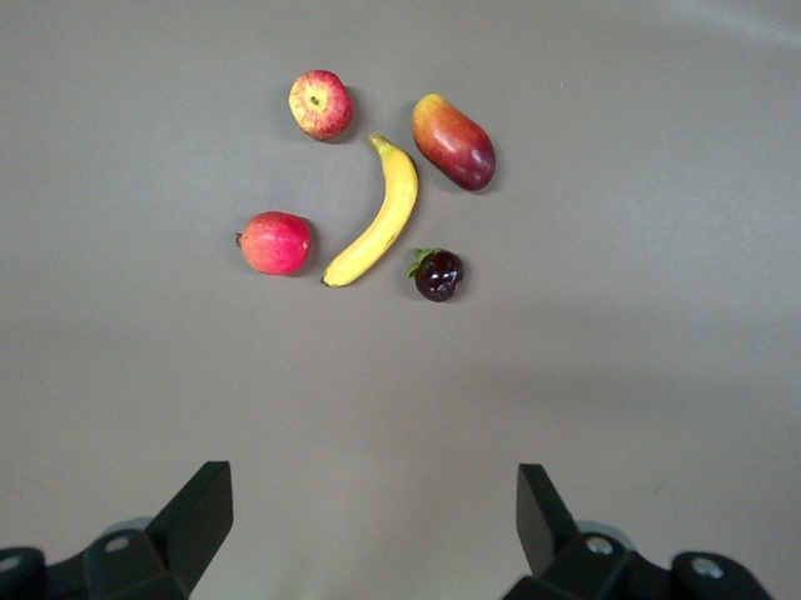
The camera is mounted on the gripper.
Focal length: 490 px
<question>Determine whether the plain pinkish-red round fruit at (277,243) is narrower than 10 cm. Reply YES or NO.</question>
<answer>YES</answer>
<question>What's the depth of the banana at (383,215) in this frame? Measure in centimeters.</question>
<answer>57.0</answer>
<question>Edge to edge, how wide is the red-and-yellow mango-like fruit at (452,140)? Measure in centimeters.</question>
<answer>6.6</answer>
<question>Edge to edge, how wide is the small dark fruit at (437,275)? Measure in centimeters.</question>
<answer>6.0</answer>
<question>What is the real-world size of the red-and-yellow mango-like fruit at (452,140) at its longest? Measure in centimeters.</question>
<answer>11.7</answer>
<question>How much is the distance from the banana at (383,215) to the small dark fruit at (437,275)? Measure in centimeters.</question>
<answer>9.5</answer>
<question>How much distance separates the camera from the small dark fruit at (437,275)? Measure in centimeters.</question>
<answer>55.8</answer>
